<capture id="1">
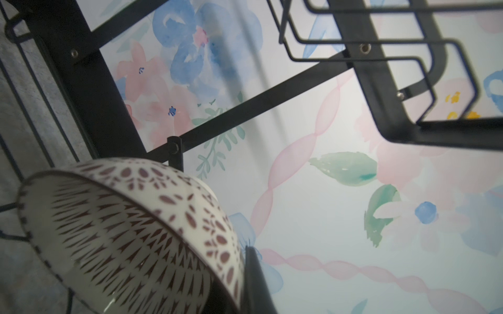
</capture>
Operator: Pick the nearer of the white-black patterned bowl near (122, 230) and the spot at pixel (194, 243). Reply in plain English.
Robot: It's the spot at pixel (194, 243).
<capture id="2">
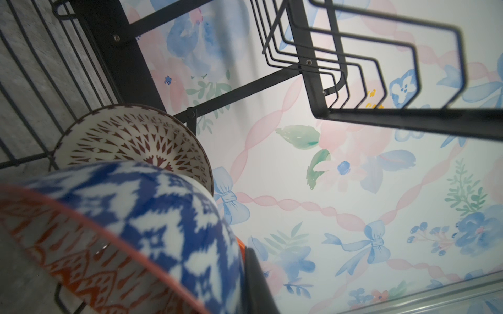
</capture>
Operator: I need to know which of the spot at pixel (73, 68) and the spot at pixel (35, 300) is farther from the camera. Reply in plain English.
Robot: I'd go with the spot at pixel (73, 68).
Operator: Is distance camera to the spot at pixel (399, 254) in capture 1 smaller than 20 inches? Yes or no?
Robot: Yes
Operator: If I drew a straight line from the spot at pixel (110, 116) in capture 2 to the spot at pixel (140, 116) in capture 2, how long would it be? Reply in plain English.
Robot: That's roughly 0.8 inches.
